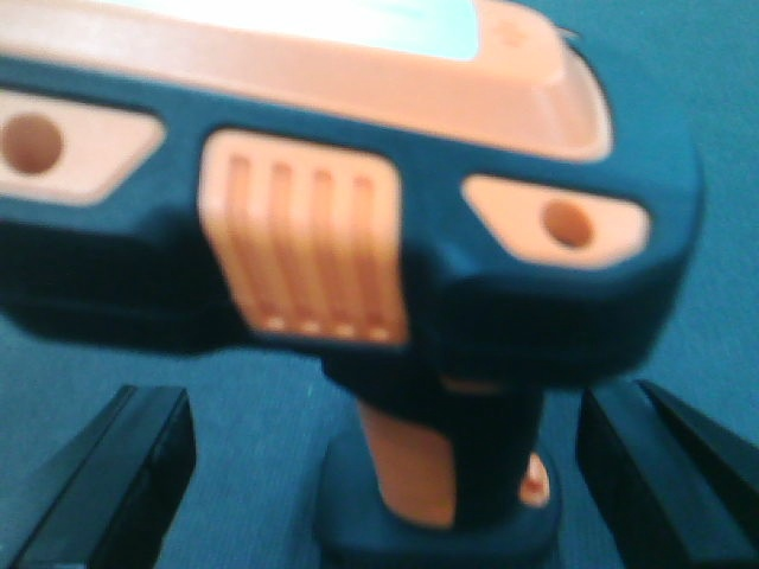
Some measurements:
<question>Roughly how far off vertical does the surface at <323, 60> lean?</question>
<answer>51 degrees.</answer>
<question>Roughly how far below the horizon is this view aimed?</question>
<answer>47 degrees.</answer>
